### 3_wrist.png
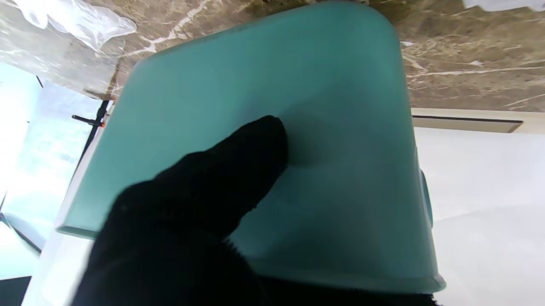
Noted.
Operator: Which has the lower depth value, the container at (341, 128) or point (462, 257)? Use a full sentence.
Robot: Of the container at (341, 128) and point (462, 257), the camera is closer to the container at (341, 128).
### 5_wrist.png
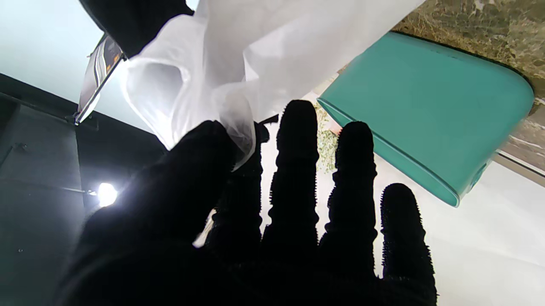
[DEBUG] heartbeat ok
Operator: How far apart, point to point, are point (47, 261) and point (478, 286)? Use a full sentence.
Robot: The real-world distance between point (47, 261) and point (478, 286) is approximately 105.4 inches.
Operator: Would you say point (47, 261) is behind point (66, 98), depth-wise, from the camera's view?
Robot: No.
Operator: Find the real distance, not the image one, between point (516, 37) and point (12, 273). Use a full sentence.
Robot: The real-world distance between point (516, 37) and point (12, 273) is approximately 109.0 inches.
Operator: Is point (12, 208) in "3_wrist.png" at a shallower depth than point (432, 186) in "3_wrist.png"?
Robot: No.
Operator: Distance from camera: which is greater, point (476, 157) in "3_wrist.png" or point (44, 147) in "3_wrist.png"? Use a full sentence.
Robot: Of point (476, 157) in "3_wrist.png" and point (44, 147) in "3_wrist.png", the more remote from the camera is point (44, 147) in "3_wrist.png".
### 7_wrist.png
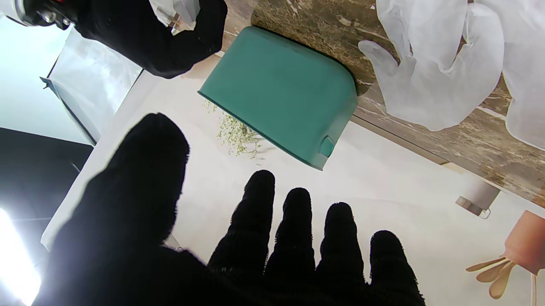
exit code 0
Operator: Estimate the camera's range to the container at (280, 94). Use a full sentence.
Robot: Along the camera's viewing axis, the container at (280, 94) is 13.4 inches out.
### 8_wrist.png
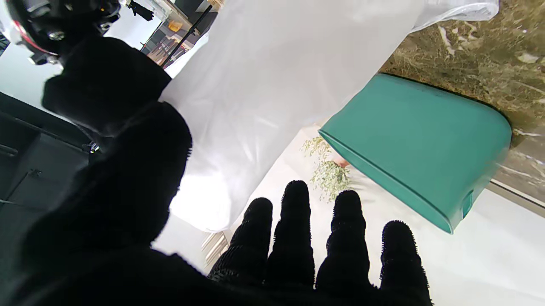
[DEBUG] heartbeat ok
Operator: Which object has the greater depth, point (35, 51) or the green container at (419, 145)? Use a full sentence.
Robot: Of the two, point (35, 51) and the green container at (419, 145), the farther is the green container at (419, 145).
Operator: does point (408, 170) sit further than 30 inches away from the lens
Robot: No.
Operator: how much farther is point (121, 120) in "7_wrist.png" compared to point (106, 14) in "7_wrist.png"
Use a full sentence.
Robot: Taking point (106, 14) in "7_wrist.png" as the reference, point (121, 120) in "7_wrist.png" is farther away by 34.6 inches.
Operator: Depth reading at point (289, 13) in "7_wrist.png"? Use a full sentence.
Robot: From the lens, point (289, 13) in "7_wrist.png" is about 11.3 inches away.
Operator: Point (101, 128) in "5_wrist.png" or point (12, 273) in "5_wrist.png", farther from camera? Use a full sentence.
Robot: In terms of distance to the camera, between point (101, 128) in "5_wrist.png" and point (12, 273) in "5_wrist.png" the larger belongs to point (101, 128) in "5_wrist.png".
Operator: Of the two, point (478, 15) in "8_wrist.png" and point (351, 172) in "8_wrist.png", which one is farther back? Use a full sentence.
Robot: Between point (478, 15) in "8_wrist.png" and point (351, 172) in "8_wrist.png", the one lying at greater depth is point (351, 172) in "8_wrist.png".
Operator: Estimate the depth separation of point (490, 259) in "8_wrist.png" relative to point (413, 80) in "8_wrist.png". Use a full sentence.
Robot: The depth gap between point (413, 80) in "8_wrist.png" and the farther point (490, 259) in "8_wrist.png" is 4.0 inches.
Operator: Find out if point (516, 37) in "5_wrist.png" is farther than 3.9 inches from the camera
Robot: Yes.
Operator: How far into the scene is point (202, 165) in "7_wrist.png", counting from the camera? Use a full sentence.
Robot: Point (202, 165) in "7_wrist.png" lies at roughly 32.2 inches from the camera.
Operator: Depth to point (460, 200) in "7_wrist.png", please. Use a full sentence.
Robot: The camera is separated from point (460, 200) in "7_wrist.png" by 19.7 inches.
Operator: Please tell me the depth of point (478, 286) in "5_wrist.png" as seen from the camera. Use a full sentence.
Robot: Looking through the camera, point (478, 286) in "5_wrist.png" is about 17.4 inches away.
